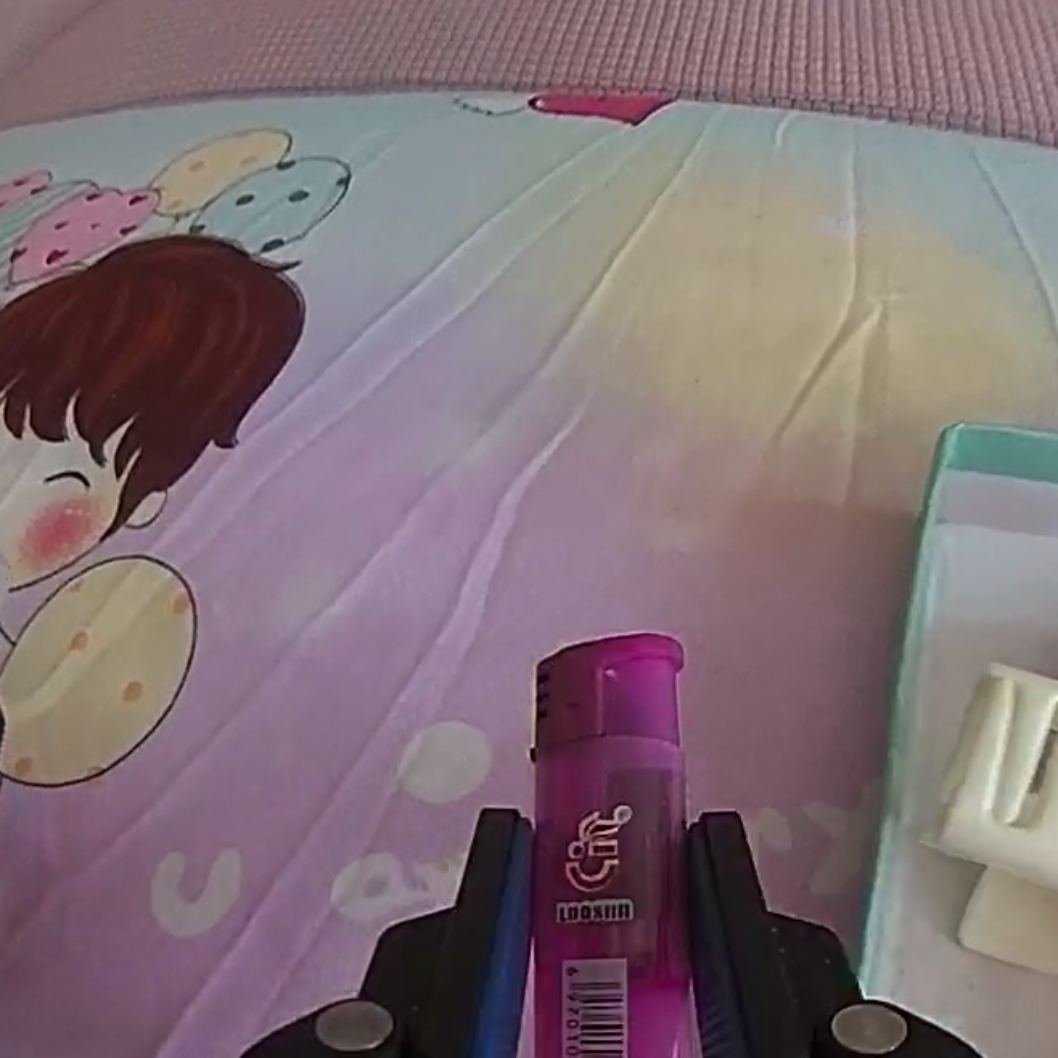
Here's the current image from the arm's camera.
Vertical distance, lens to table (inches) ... 7.1
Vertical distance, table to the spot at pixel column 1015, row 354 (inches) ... 0.0
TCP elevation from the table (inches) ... 2.1
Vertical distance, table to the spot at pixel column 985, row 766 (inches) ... 1.9
